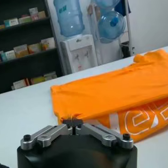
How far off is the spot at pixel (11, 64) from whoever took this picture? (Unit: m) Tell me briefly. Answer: The distance from the camera to the spot at pixel (11, 64) is 1.69 m.
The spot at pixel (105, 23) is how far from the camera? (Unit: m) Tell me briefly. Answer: Along the camera's viewing axis, the spot at pixel (105, 23) is 1.52 m out.
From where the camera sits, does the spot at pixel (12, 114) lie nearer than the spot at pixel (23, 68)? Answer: yep
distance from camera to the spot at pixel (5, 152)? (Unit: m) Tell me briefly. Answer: The spot at pixel (5, 152) is at a depth of 0.26 m.
